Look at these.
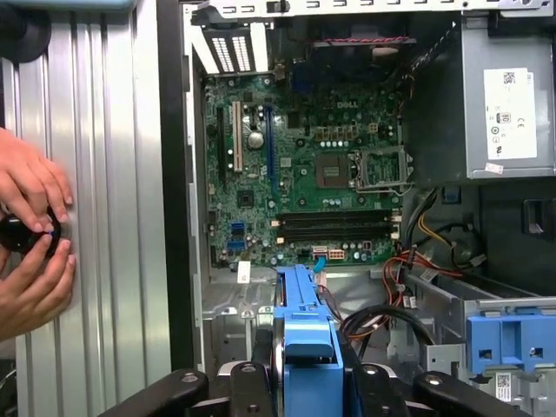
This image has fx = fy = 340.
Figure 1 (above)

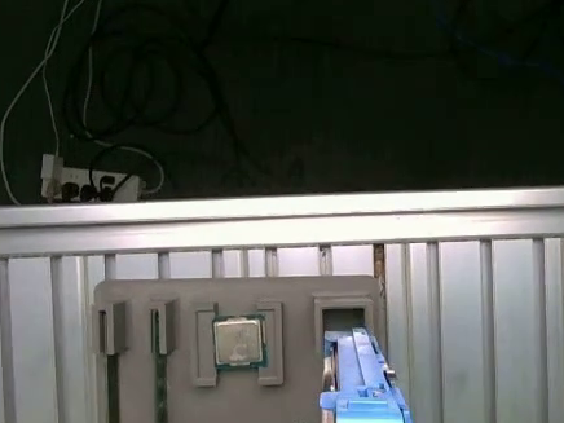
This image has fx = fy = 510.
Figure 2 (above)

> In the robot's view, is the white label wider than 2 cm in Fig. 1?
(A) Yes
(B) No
(A) Yes
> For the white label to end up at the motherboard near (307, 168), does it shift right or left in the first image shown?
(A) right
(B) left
(B) left
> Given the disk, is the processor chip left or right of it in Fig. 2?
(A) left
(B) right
(A) left
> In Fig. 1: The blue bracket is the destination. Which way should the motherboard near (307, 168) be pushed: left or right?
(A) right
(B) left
(A) right
